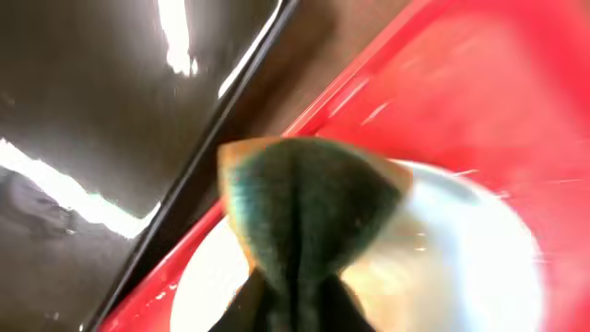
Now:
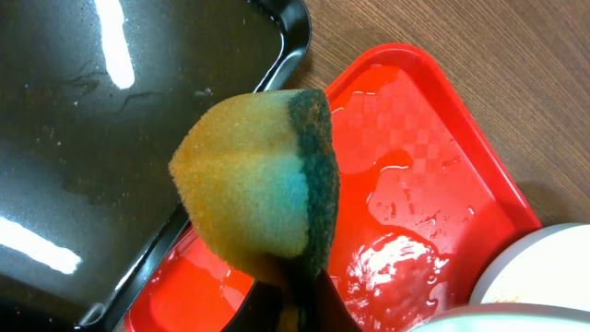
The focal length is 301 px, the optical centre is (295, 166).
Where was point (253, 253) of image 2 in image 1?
moved
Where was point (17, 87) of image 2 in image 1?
out of view
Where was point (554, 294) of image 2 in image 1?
out of view
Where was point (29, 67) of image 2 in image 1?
out of view
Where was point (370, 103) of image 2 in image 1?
[435, 81]
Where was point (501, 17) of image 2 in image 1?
out of view
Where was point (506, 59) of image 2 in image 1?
out of view
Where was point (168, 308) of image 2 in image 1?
out of view
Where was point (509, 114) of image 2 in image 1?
out of view
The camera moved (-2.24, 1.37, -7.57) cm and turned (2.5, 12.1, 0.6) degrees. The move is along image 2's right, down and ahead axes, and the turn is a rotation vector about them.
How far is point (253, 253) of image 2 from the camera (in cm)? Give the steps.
In image 1: it moved, so can't triangulate
Estimated depth ≈ 7.3 cm
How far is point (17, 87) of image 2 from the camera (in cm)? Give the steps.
In image 1: out of view, so can't triangulate
Estimated depth ≈ 17.6 cm
